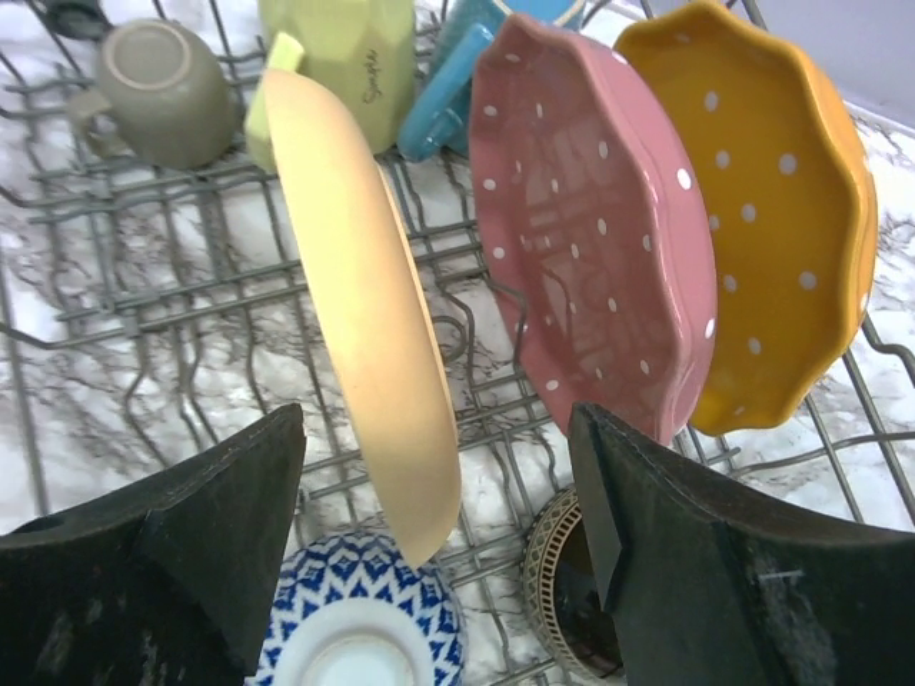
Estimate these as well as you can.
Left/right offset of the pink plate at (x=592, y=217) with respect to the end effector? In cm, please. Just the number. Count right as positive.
+6.0
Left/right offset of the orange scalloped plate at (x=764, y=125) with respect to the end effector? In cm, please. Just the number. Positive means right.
+12.3
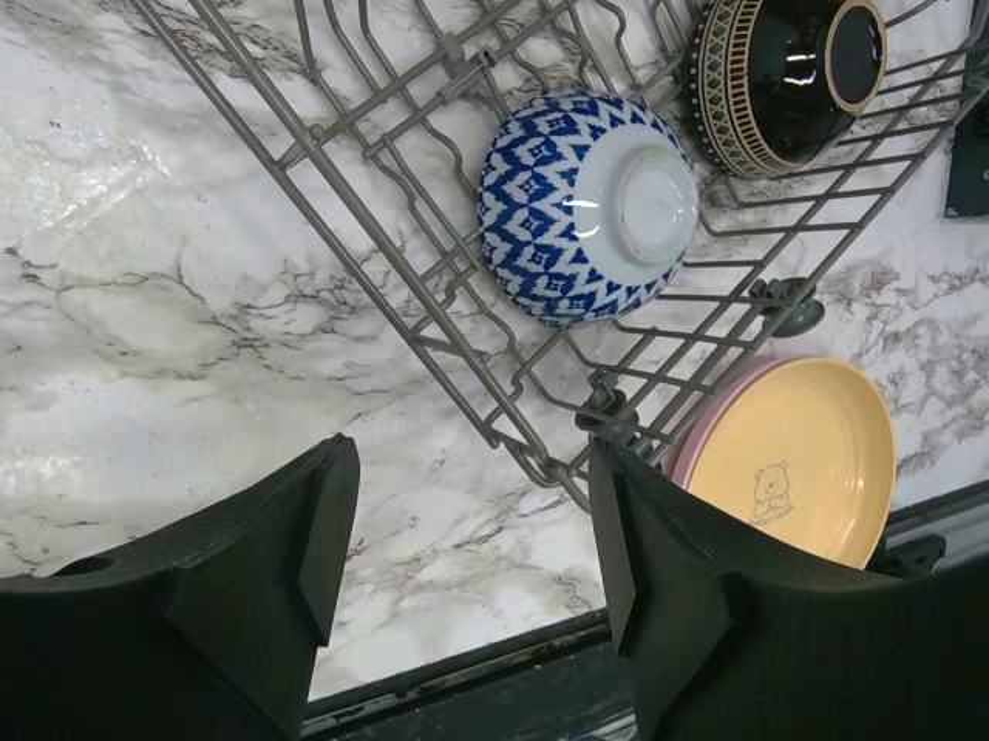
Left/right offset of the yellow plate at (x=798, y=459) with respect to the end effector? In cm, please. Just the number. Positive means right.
+22.0
